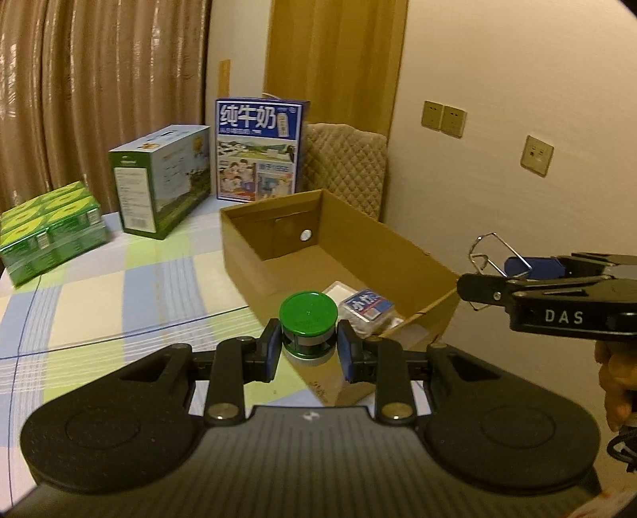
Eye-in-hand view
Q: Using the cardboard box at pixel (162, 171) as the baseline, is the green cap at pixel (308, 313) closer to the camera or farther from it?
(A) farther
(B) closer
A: (B)
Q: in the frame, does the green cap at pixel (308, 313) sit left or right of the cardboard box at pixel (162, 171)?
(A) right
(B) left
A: (A)
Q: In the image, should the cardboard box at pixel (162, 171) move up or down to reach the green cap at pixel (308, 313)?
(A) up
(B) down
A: (B)
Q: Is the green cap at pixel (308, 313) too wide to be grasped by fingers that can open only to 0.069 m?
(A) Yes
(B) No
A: (B)
